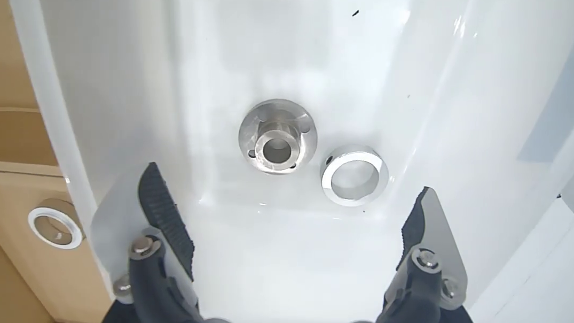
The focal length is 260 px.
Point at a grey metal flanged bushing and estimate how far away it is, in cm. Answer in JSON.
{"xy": [276, 136], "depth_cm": 16.3}
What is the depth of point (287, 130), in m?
0.164
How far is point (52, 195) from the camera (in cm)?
21.7
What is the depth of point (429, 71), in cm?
16.5
